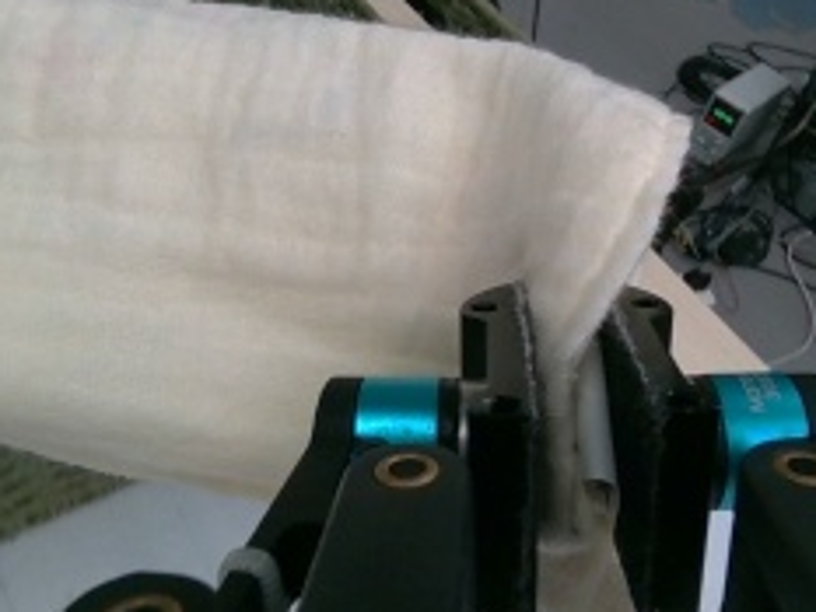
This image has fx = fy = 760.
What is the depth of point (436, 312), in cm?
14.0
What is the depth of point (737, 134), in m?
1.504
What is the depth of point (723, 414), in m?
0.077
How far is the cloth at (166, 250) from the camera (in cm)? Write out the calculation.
Actual size ≈ 9.2 cm
Endpoints: (122, 470), (216, 8)
Apparent size = sqrt((216 - 122)^2 + (470 - 8)^2) = 471 px
Distance = focal length * actual size / apparent size = 760 * 9.2 / 471 = 14.8 cm
